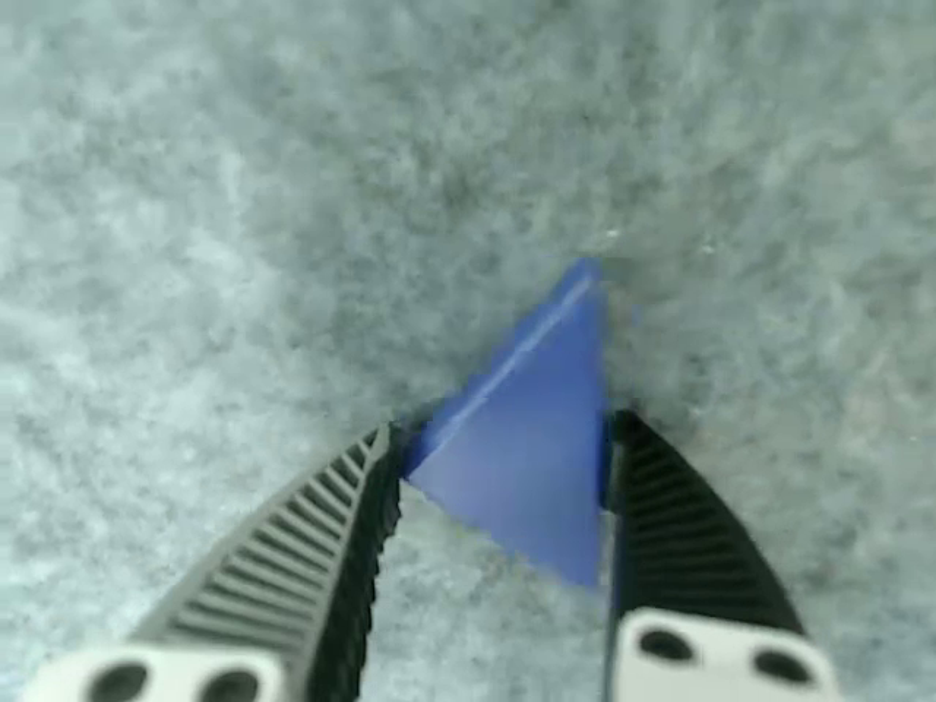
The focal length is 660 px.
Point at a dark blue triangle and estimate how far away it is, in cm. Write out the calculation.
Position in the image: (525, 454)
Edge pixels: (432, 418), (603, 423)
Size in pixels = √((603 − 432)² + (423 − 418)²) = 171 px
Physical size ≈ 2.8 cm
Depth = focal length × physical size ÷ size in pixels = 660 × 2.8 ÷ 171 = 10.8 cm
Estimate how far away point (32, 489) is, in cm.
12.0
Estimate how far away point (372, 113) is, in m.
0.092
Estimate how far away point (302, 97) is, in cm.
9.0
